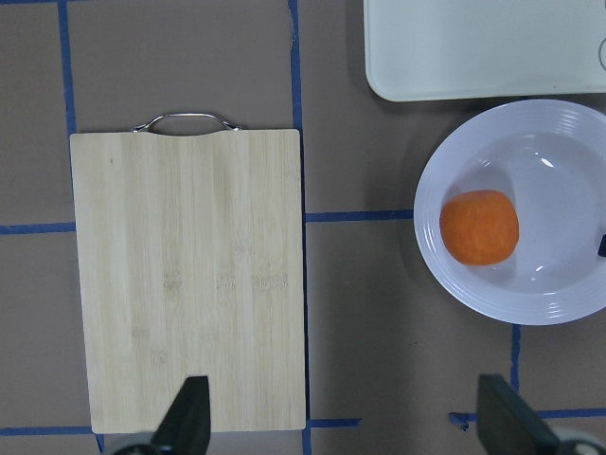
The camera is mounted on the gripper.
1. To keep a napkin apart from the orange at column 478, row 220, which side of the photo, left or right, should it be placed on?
left
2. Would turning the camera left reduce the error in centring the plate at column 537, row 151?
no
